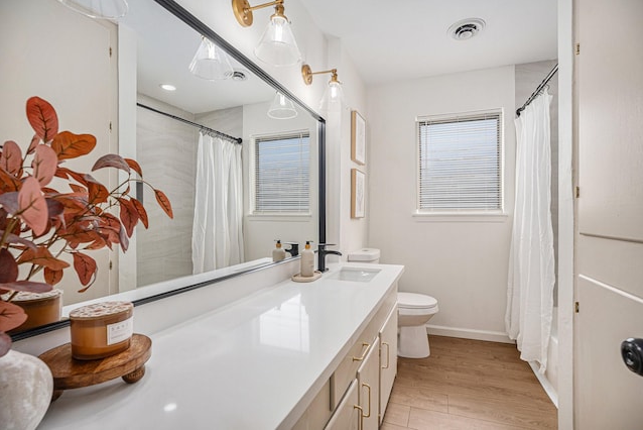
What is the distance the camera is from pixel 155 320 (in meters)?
1.01

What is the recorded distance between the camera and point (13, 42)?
0.68 m

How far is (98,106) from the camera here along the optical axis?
2.79 ft

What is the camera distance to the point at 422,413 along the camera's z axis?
189 centimetres

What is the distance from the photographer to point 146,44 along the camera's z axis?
100 centimetres

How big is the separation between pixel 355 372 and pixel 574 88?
1.52m

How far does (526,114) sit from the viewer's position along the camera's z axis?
251 centimetres

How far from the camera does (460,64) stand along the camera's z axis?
2822 mm

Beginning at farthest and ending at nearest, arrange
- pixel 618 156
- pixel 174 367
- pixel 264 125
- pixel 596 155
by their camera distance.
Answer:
pixel 264 125 > pixel 596 155 > pixel 618 156 > pixel 174 367

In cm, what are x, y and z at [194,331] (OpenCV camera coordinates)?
(-42, 38, 103)

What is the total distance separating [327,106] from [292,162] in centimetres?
40

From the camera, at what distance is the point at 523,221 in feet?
8.13

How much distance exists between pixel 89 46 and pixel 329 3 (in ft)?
5.36

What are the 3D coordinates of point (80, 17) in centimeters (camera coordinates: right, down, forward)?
(-61, -50, 80)

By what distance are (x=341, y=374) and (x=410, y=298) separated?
1.82 metres

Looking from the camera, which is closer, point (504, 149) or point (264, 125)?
point (264, 125)

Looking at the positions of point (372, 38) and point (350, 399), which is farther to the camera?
point (372, 38)

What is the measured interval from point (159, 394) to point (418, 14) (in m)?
2.47

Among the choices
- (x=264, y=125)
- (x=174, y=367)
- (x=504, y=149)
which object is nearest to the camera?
(x=174, y=367)

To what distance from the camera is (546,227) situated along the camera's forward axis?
2.23 m

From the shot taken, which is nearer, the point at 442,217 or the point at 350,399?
the point at 350,399

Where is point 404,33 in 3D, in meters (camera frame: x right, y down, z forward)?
(0.62, -1.35, 2.35)

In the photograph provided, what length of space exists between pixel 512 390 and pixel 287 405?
84.4 inches
